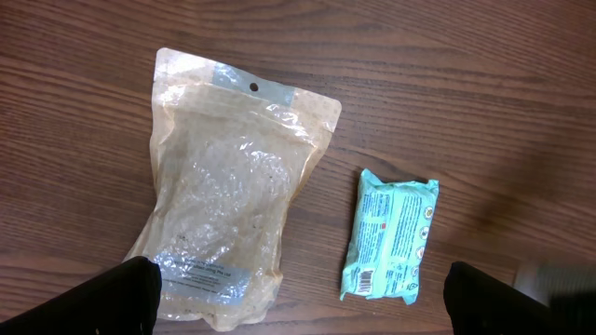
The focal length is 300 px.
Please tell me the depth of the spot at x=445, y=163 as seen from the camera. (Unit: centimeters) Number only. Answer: 30.8
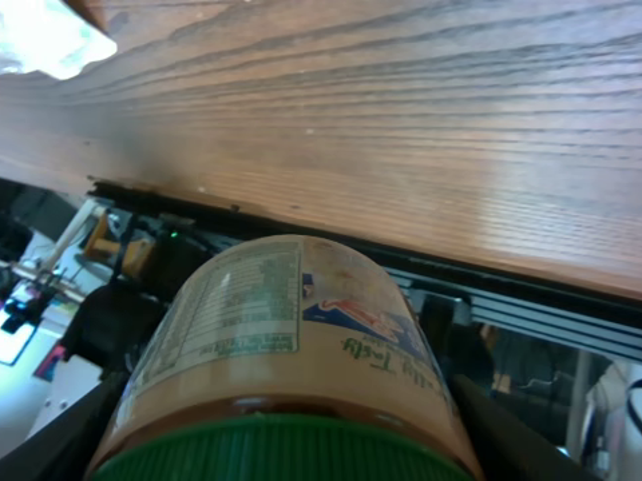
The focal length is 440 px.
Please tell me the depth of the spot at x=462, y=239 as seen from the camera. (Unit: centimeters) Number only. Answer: 29.3
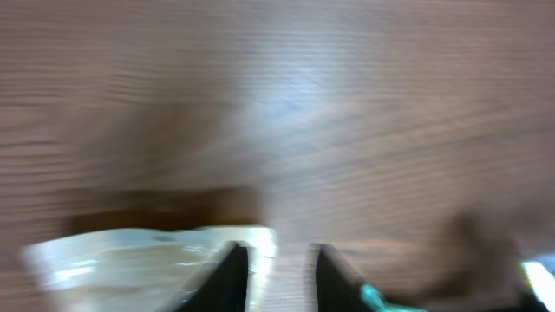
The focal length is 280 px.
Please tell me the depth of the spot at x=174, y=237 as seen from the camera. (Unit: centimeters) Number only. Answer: 20.1
